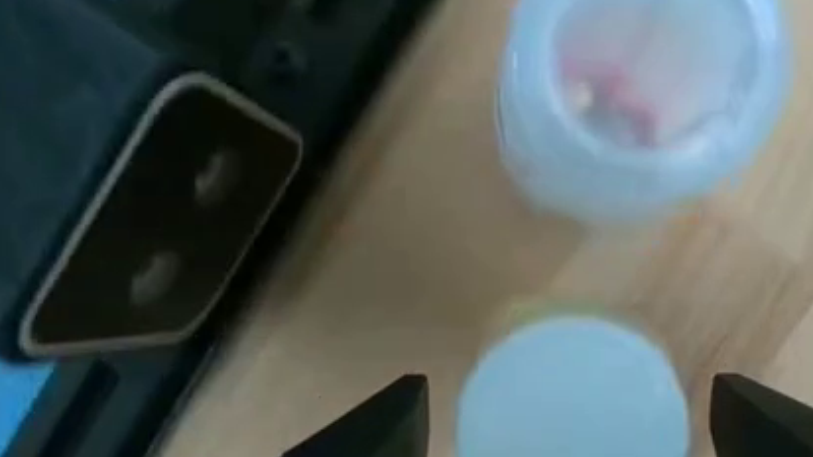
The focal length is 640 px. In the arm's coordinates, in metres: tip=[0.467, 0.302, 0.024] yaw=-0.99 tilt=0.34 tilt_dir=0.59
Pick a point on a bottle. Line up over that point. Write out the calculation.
Bottle: at (573, 430)
Going straight down, the gripper lands at: (564, 415)
Offset right in the image ~ -0.002 m
Offset up in the image ~ 0.005 m (measured parallel to the ground, though from here the point appears below the landing spot)
Image right, in the arm's axes = (cos(yaw), sin(yaw)) = (cos(-0.99), sin(-0.99)) = (0.549, -0.836)
Image up, in the arm's axes = (-sin(yaw), cos(yaw)) = (0.836, 0.549)
Move = offset right * image right + offset up * image up = -0.002 * (0.549, -0.836) + 0.005 * (0.836, 0.549) = (0.003, 0.004) m
New position = tip + move = (0.467, 0.302) + (0.003, 0.004) = (0.470, 0.306) m
Distance to move = sqrt(0.003**2 + 0.004**2) = 0.005 m
Already lined up (within 0.02 m)? 0.005 < 0.02, so yes
